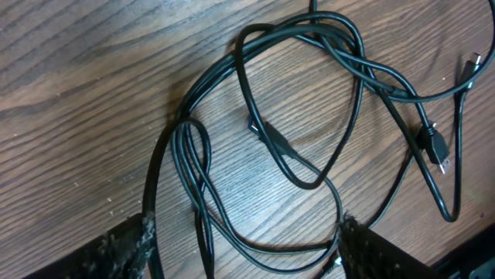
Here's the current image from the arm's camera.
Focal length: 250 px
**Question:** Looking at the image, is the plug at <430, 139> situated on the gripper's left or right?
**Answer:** right

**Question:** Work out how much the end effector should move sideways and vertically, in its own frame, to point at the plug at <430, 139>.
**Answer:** right: 159 mm, down: 23 mm

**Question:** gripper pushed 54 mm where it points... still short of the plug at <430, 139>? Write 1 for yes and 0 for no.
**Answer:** 1

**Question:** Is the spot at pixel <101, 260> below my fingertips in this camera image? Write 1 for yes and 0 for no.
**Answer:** 1

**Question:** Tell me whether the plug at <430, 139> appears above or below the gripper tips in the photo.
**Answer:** above

